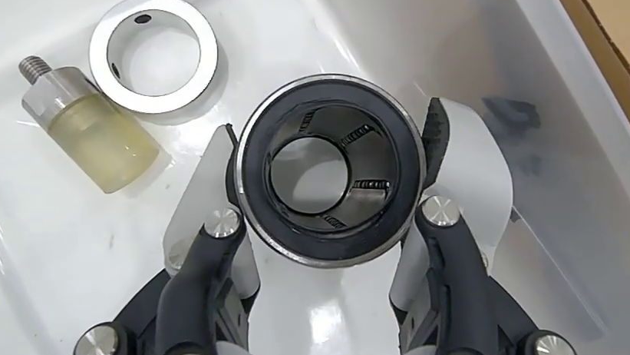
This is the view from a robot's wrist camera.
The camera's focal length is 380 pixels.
Question: Guess the length of the threaded stud. Answer in m. Leave out the unit.
Answer: 0.067

Question: Find the distance between the threaded stud and the camera. Answer in m. Leave out the unit.
Answer: 0.137

